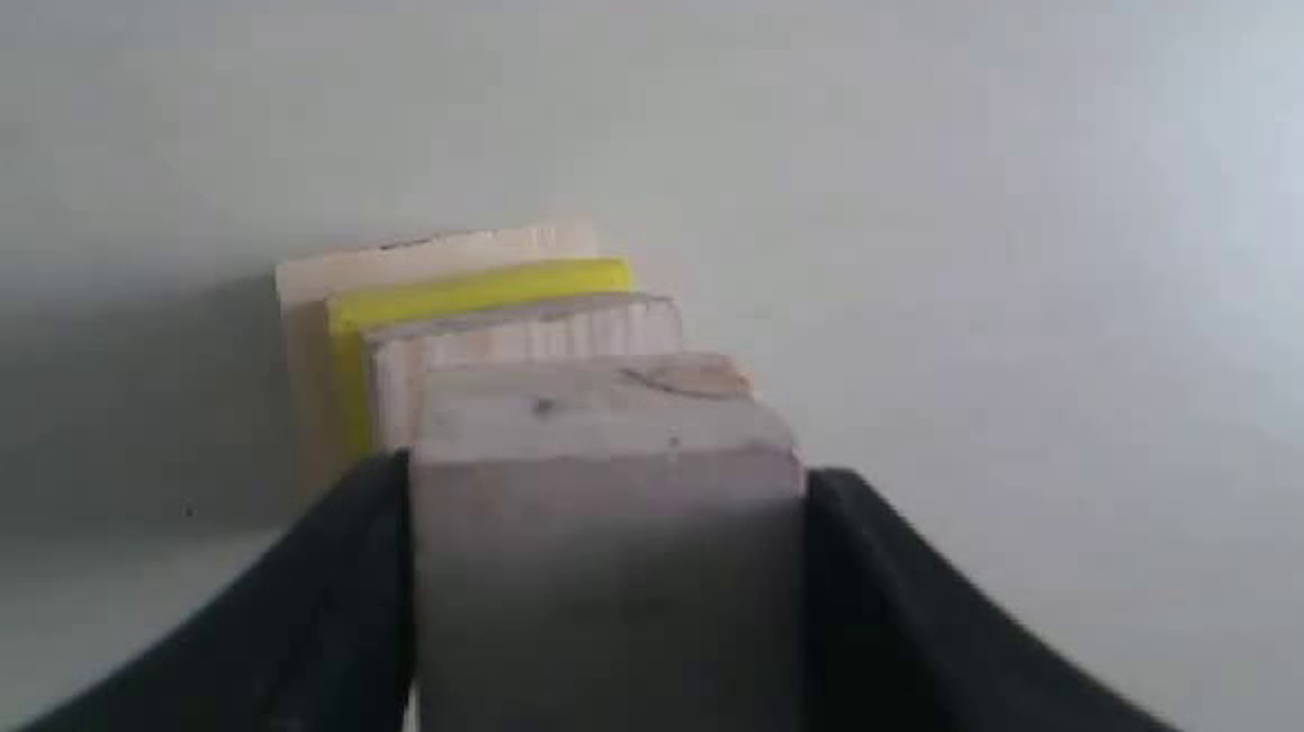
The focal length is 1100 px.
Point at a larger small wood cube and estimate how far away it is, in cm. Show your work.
Pixel: (607, 504)
Opposite edges: (415, 596), (801, 582)
Apparent size = √((801 - 415)² + (596 - 582)²) = 386 px
True size ≈ 3.8 cm
Distance from the camera = focal length · true size / apparent size = 1100 · 3.8 / 386 = 10.8 cm
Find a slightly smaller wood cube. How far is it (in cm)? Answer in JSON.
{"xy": [598, 324], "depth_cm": 16.6}
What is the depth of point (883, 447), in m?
0.381
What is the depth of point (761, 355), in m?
0.372
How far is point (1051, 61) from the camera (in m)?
0.401
